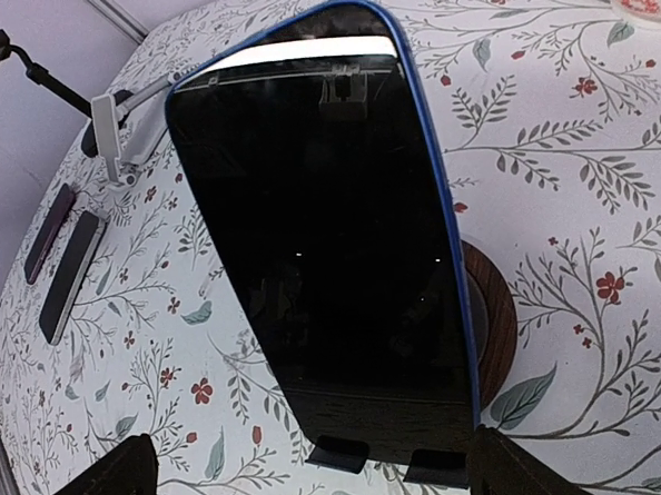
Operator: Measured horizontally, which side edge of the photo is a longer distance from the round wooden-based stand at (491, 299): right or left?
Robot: left
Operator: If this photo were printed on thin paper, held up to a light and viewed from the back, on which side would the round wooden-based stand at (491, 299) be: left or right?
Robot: left
